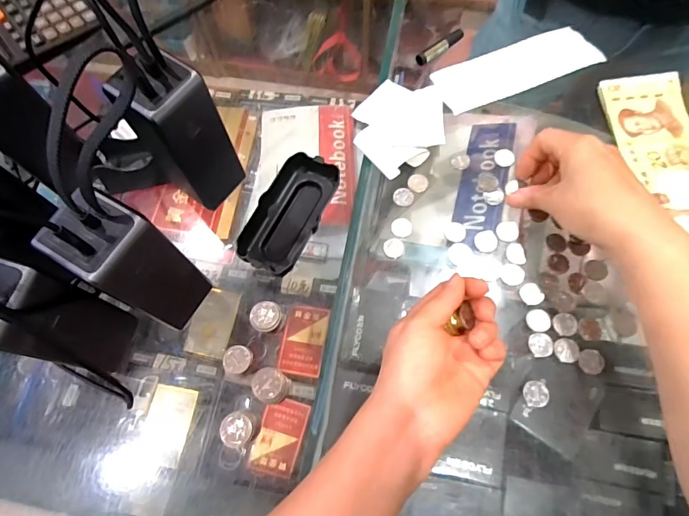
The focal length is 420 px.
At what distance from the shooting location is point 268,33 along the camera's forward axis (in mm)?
1517

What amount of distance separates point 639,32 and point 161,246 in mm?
694

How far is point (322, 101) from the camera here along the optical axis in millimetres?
662

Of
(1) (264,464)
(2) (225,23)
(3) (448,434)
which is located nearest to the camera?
(3) (448,434)

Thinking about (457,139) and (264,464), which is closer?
(264,464)

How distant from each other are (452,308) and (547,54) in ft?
1.04

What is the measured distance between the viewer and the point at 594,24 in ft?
2.01

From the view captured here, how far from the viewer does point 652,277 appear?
0.27 meters

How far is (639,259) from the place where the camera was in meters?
0.28

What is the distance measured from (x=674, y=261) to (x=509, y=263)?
0.12 metres

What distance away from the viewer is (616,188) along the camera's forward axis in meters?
0.29

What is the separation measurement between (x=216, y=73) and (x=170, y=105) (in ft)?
5.01

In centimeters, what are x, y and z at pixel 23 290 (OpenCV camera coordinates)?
(-18.0, 1.8, 23.3)

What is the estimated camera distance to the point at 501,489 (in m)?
0.36

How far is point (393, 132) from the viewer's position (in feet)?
1.31

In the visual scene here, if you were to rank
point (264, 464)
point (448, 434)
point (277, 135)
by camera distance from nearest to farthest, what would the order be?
point (448, 434) → point (264, 464) → point (277, 135)

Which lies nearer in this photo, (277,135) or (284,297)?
(284,297)

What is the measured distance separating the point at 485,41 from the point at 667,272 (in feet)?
1.92

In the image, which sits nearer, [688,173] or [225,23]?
[688,173]

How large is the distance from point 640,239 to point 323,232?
14.54 inches

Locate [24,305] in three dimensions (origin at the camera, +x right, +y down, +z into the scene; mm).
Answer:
(-181, 27, 234)

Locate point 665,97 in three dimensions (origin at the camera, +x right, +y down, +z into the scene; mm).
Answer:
(304, -152, 413)

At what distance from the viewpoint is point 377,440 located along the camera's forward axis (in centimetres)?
25.4
